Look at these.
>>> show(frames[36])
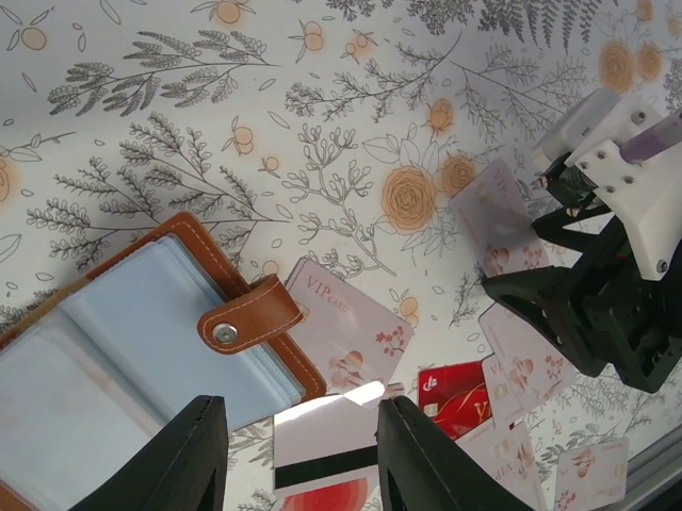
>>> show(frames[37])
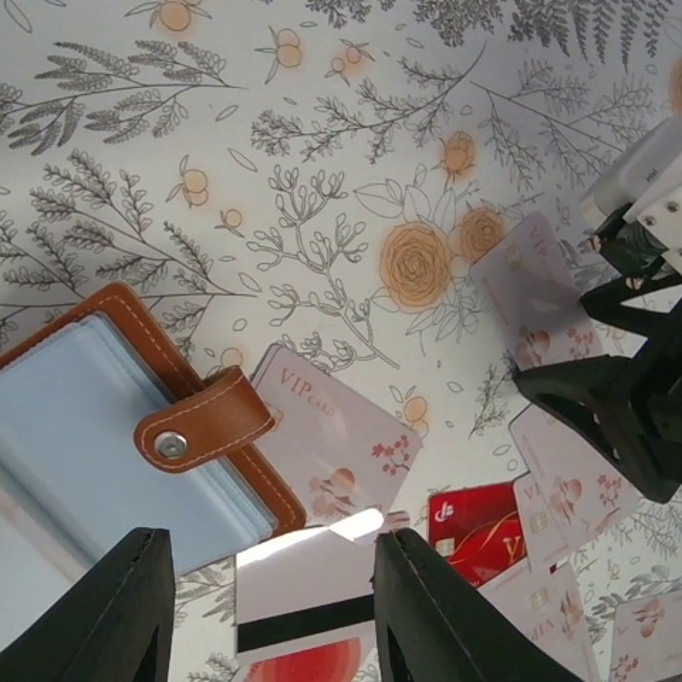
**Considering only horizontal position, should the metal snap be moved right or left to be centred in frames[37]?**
right

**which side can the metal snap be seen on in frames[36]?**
left

